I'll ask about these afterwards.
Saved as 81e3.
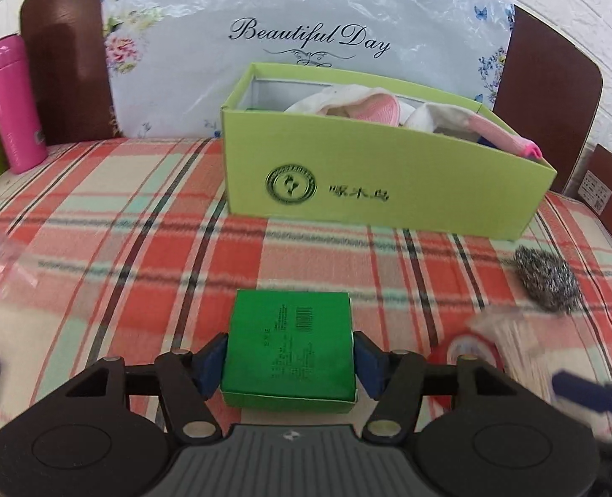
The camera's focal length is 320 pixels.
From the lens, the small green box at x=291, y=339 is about 131 millimetres away.
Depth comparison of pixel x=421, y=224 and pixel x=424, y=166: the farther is pixel x=421, y=224.
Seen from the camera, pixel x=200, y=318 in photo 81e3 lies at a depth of 174 millimetres.
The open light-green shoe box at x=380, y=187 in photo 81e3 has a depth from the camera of 223 millimetres.
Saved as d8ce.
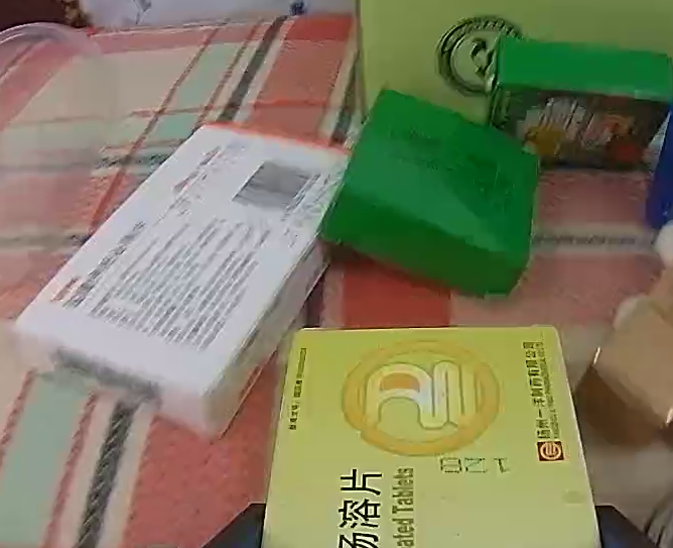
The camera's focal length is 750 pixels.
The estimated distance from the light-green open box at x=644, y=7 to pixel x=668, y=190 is 78 millimetres.
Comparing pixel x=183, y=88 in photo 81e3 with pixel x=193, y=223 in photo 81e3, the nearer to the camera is pixel x=193, y=223 in photo 81e3.
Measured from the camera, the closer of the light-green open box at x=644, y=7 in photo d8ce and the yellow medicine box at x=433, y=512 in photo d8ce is the yellow medicine box.
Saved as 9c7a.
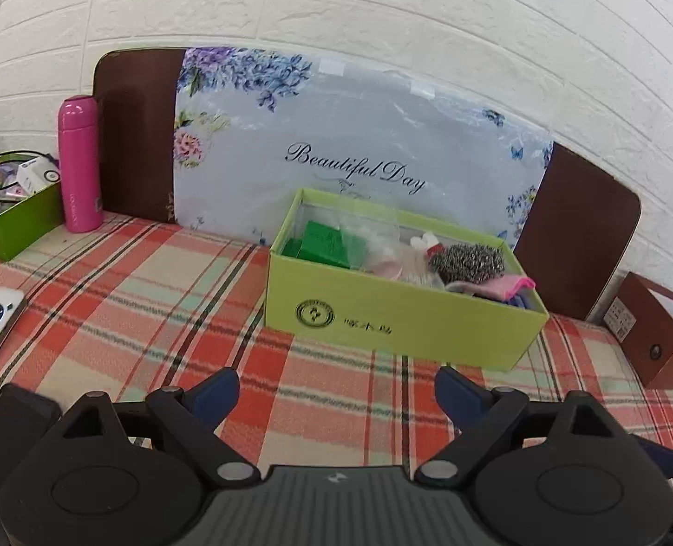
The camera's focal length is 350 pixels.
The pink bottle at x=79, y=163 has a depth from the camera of 356 millimetres.
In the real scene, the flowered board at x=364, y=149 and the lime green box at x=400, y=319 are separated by 209 millimetres, point to point.
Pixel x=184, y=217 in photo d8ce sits 230 millimetres from the camera.
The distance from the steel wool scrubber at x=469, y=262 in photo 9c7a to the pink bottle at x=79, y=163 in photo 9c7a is 503 millimetres.
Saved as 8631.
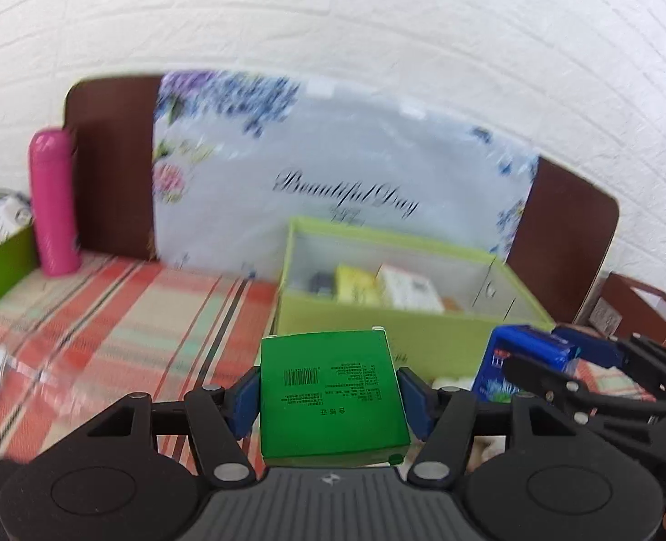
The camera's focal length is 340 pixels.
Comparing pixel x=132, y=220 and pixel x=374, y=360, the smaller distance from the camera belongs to pixel x=374, y=360.
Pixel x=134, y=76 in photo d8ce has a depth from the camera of 359 millimetres.
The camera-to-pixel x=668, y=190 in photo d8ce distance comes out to 230 millimetres.
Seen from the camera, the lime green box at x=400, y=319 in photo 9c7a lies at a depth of 310 millimetres.
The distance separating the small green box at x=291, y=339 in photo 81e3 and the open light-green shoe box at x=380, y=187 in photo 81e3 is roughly 138 millimetres.
